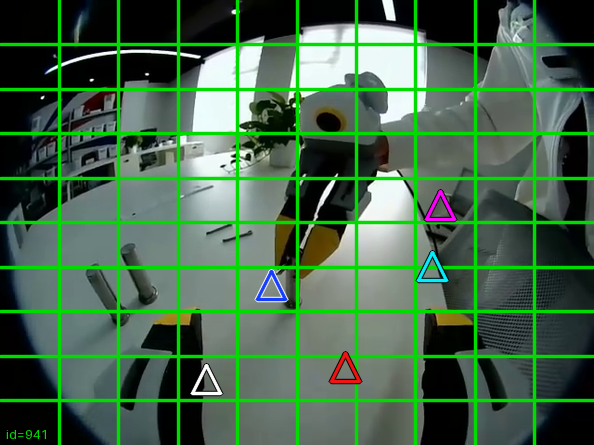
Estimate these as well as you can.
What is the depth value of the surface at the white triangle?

4.0 inches from the camera.

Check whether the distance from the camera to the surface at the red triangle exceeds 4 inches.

Yep

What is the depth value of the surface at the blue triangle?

Somewhere near 8.5 inches.

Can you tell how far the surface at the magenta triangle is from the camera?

Estimated at 68.7 inches.

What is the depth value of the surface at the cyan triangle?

It's roughly 11.0 inches from the lens.

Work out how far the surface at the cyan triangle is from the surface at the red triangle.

My estimate is 9.2 inches.

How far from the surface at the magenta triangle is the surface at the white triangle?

Looks like 87.7 inches.

